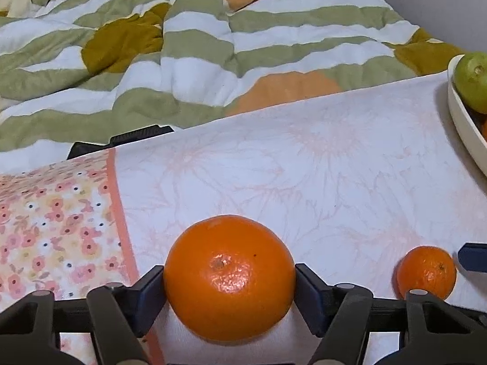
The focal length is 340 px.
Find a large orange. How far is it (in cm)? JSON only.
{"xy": [230, 275], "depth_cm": 12.2}
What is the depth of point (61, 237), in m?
0.17
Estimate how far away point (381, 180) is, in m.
0.21
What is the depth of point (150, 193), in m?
0.19
